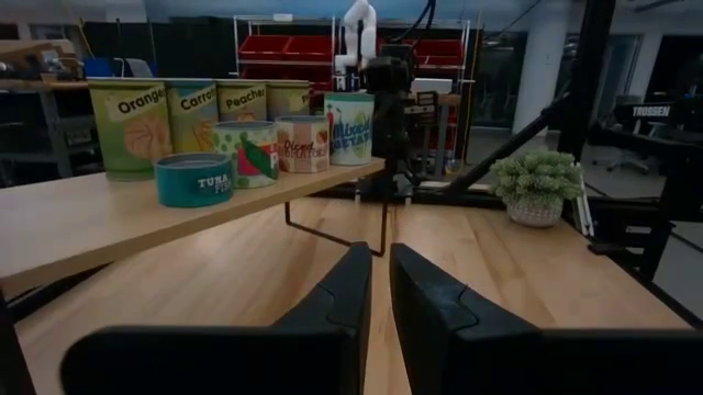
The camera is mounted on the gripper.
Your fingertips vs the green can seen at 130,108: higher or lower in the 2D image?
lower
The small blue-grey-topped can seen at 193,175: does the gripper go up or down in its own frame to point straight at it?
down
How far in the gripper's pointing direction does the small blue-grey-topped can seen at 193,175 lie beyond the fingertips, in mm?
180 mm
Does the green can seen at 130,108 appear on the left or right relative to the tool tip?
left
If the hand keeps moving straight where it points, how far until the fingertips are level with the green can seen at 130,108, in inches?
9.9 in
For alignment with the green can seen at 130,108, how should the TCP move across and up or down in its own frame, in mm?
226 mm to the left, then 23 mm up
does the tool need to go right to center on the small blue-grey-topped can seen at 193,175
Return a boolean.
false
